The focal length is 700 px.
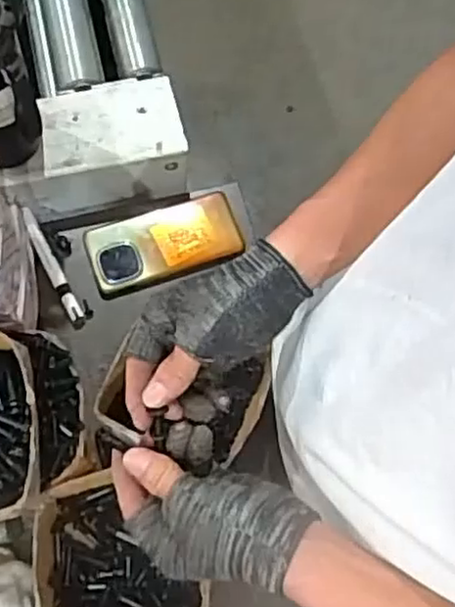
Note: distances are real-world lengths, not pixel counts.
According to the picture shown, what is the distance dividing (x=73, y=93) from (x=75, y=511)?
0.437 m

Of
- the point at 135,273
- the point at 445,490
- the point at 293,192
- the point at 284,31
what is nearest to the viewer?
the point at 445,490

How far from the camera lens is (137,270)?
73.9 cm

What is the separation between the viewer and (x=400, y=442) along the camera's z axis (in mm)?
397

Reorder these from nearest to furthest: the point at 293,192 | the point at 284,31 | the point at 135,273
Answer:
the point at 135,273 < the point at 293,192 < the point at 284,31

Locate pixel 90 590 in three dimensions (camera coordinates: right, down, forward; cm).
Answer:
(-12.3, 25.6, 63.1)

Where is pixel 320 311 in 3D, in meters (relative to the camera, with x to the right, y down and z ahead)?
(0.063, 0.005, 0.489)

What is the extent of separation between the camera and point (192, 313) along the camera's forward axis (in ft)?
1.542

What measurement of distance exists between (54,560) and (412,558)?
1.152 ft

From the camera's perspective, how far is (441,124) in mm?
455

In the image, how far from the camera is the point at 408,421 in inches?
15.39

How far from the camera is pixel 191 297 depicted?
47.6cm

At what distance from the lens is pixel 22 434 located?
0.564 metres

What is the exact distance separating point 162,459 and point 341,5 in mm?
1702

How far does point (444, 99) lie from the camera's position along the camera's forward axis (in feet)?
1.503

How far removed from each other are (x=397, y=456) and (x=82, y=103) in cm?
52.5

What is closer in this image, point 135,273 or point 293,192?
point 135,273

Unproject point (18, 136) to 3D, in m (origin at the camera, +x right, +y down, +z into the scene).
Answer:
(-0.205, -0.163, 0.662)

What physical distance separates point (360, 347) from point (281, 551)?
13.4 centimetres

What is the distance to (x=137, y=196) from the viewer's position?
802mm

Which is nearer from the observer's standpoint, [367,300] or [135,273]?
[367,300]

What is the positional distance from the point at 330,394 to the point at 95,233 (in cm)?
38.8

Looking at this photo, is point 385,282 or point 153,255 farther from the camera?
point 153,255
